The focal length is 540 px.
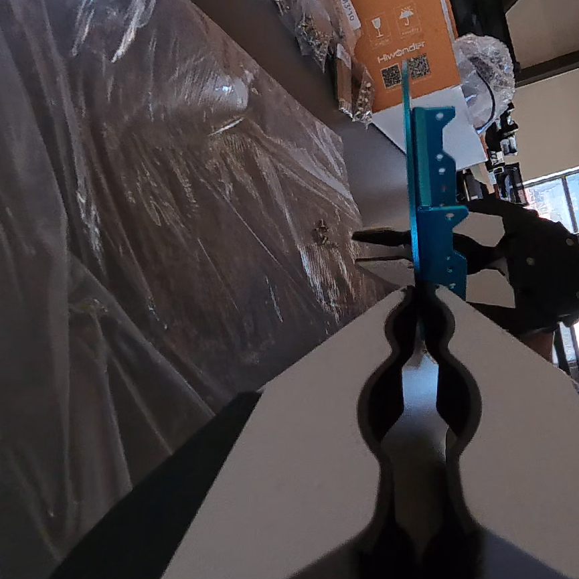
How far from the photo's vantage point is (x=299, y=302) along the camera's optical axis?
10.38 inches

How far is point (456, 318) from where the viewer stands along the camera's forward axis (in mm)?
111

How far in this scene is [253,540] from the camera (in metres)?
0.071

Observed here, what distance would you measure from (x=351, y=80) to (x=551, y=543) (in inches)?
16.90

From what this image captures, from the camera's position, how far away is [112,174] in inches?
6.94

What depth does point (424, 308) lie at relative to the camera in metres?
0.123

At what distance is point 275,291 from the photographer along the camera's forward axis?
0.246 meters

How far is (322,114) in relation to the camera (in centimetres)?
37.5

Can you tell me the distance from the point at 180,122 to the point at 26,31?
6.3 centimetres

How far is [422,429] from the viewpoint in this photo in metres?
0.401

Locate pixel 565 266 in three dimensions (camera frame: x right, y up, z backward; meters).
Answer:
(0.185, 0.016, -0.331)

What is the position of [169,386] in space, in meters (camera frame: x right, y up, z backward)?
(-0.032, -0.029, -0.167)

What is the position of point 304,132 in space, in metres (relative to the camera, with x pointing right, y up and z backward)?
(0.014, 0.090, -0.333)

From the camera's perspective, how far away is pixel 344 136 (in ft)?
1.354
